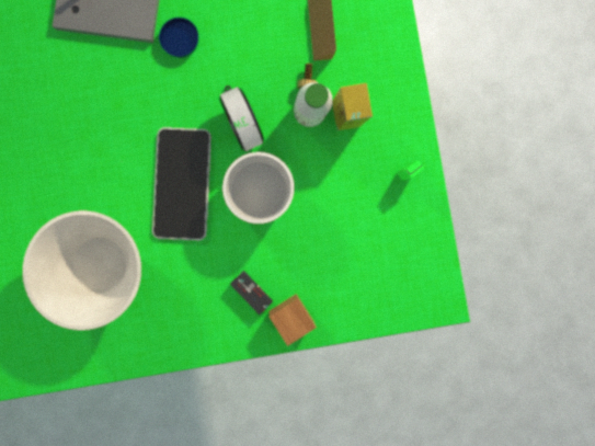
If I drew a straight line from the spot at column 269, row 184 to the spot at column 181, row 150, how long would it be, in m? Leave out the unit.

0.136

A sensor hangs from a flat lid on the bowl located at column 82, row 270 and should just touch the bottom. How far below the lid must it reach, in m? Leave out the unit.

0.076

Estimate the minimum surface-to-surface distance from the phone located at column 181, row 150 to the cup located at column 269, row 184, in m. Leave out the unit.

0.030

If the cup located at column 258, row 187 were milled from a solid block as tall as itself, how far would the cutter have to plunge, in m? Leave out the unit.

0.076

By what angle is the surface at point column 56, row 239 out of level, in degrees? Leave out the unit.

66

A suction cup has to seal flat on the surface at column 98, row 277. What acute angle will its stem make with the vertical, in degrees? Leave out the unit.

0

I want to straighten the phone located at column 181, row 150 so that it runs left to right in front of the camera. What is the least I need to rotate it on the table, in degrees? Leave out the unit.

88

